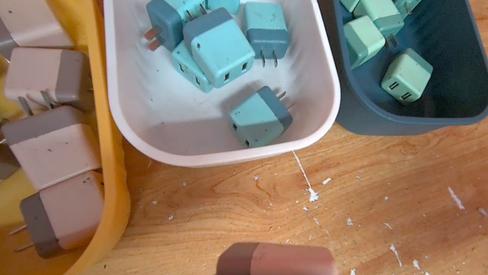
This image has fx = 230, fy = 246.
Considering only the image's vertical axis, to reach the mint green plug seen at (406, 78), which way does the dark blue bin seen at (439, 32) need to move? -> down
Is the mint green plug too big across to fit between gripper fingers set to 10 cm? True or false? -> False
